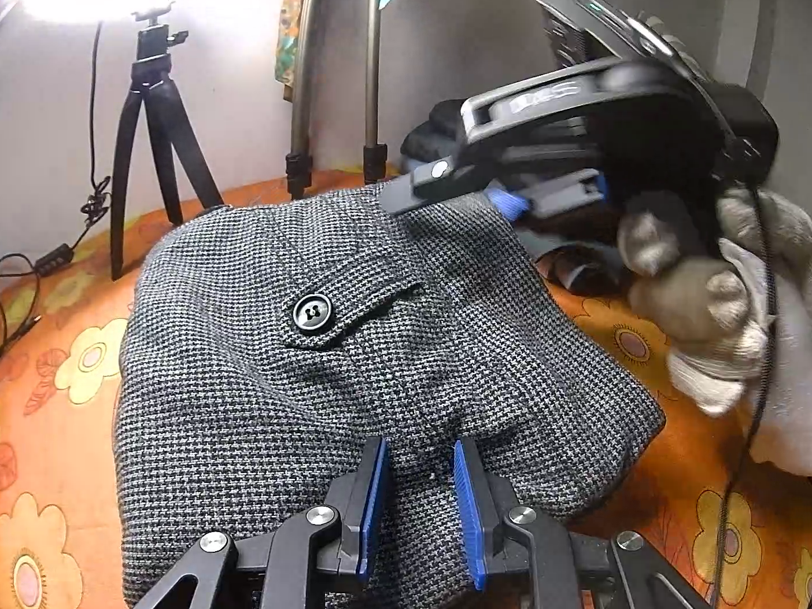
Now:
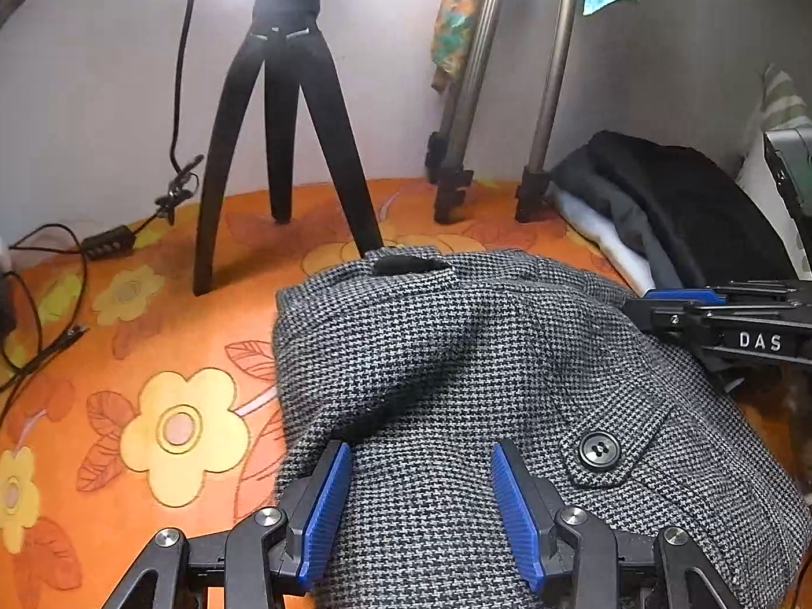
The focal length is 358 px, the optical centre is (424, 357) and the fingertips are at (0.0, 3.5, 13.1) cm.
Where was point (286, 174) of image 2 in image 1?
[173, 187]
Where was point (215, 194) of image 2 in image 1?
[119, 204]
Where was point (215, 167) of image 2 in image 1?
[118, 185]
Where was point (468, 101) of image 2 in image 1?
[300, 103]
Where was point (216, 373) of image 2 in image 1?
[119, 320]
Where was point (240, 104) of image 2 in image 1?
[129, 139]
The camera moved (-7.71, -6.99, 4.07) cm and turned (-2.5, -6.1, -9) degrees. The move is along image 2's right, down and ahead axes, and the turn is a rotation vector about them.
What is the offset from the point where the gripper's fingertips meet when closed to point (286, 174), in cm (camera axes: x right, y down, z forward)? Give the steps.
In image 1: (173, 187)
Lens distortion: too large to triangulate
Estimated depth ≈ 20.4 cm
Right of the camera ≈ -9.2 cm
Down from the camera ≈ -12.2 cm
From the fingertips = (right, down, depth) − fingertips = (-9.2, -12.2, 20.4) − (0.0, 3.5, 13.1) = (-9.2, -15.7, 7.3) cm
Between the fingers? no
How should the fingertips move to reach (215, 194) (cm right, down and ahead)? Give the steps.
In image 1: (119, 204)
Lens distortion: too large to triangulate
Estimated depth ≈ 15.3 cm
Right of the camera ≈ -11.1 cm
Down from the camera ≈ -8.7 cm
From the fingertips = (right, down, depth) − fingertips = (-11.1, -8.7, 15.3) − (0.0, 3.5, 13.1) = (-11.1, -12.2, 2.2) cm
Between the fingers? no
